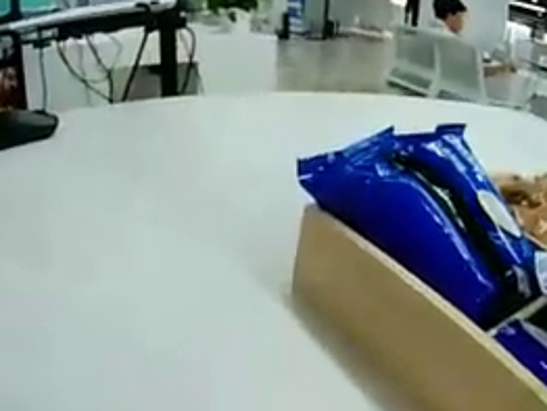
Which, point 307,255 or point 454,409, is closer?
point 454,409

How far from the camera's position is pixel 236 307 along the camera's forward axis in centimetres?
20.0

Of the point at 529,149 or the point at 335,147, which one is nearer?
the point at 335,147

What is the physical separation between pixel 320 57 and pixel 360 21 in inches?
33.24

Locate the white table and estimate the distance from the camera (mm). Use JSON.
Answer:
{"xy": [101, 291], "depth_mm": 202}

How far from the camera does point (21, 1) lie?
1.273 metres

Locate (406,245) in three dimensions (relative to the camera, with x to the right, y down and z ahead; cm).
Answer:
(5.3, 1.4, 16.9)

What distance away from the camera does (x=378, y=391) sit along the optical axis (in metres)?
0.161

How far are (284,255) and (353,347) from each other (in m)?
0.077

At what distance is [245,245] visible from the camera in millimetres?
253

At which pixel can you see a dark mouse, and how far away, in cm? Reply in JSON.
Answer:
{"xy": [11, 128], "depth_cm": 40.4}

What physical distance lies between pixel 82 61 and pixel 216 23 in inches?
28.53

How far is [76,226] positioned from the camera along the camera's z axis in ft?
0.852

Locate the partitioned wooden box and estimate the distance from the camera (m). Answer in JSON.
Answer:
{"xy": [456, 387], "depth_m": 0.136}

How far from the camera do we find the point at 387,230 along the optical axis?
0.174 metres

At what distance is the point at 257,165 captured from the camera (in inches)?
14.53

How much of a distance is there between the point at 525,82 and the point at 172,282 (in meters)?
3.571

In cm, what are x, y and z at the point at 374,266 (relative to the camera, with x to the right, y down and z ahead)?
(4.0, 2.3, 16.8)

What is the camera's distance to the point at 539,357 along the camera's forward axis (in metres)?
0.120

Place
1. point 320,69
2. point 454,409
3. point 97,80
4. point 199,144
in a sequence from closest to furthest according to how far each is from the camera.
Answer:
point 454,409
point 199,144
point 97,80
point 320,69
